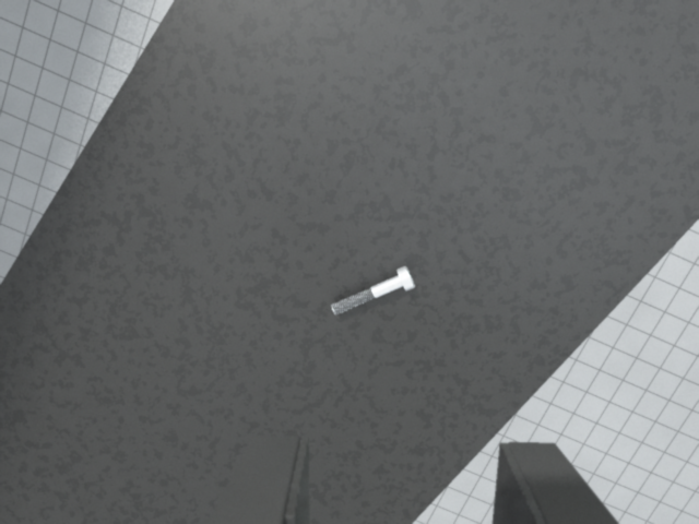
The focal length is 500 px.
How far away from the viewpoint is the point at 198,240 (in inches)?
9.66

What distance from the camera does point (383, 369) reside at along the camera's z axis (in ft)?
0.840

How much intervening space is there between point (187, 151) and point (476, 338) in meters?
0.169

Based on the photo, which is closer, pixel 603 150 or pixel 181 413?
pixel 603 150

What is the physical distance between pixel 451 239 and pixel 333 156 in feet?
0.227

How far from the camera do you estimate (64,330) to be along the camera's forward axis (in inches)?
10.18

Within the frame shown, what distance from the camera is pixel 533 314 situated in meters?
0.247

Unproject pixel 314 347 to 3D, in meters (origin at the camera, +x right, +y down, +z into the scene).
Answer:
(-0.018, 0.044, 0.255)

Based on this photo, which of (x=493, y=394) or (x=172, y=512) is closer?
(x=493, y=394)

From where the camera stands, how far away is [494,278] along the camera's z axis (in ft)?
0.799

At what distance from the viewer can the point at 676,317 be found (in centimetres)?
24.4

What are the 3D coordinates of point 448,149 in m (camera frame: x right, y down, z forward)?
(0.046, -0.053, 0.231)

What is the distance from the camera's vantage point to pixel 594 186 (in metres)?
0.232

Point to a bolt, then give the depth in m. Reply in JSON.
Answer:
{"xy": [376, 290], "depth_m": 0.238}

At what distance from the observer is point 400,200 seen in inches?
9.33

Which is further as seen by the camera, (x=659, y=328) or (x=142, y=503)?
(x=142, y=503)

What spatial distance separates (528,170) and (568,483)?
179 millimetres

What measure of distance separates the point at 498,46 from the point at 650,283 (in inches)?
5.30
